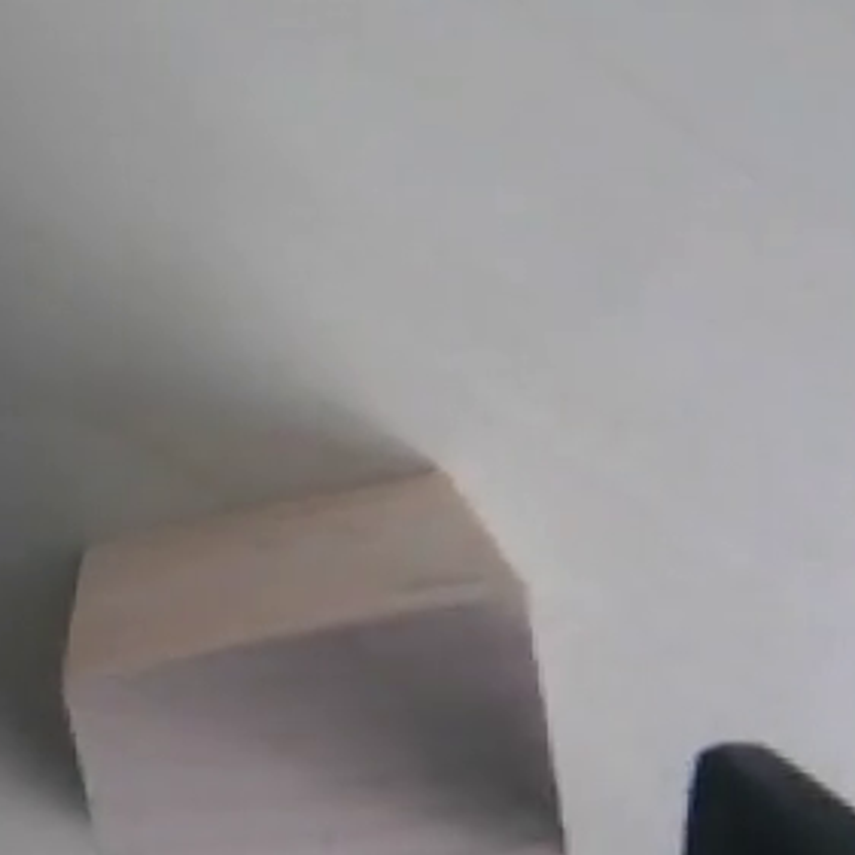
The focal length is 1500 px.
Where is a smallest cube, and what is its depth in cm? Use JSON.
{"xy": [314, 771], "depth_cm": 12.6}
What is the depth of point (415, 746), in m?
0.126
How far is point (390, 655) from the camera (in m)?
0.125
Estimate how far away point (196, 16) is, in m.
0.149
